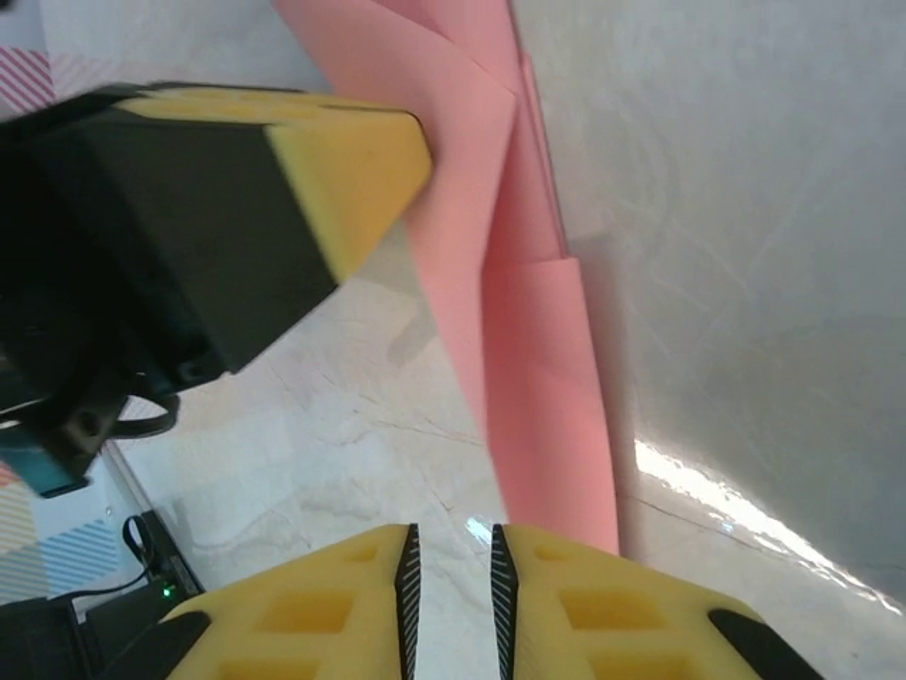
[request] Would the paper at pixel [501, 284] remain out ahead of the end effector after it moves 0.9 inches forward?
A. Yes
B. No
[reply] A.
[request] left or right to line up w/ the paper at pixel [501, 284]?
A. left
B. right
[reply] B.
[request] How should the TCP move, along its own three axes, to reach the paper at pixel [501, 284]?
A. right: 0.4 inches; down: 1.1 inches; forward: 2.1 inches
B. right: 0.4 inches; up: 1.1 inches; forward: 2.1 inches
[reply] B.
